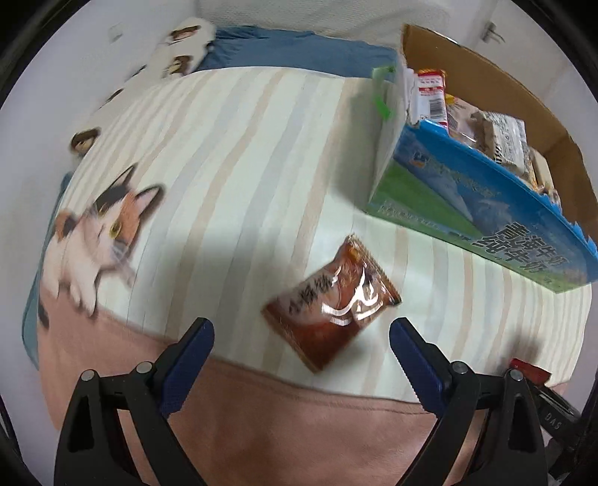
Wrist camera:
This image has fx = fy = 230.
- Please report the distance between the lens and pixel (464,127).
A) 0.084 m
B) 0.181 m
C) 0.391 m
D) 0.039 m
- B)
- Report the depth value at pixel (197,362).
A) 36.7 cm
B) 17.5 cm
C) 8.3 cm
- C)
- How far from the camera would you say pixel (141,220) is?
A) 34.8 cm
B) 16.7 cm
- B)
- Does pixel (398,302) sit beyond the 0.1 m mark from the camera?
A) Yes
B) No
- A)
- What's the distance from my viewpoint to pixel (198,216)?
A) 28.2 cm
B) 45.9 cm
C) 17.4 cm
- C)
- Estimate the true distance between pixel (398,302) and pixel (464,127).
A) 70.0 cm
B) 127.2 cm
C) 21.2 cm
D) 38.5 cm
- C)
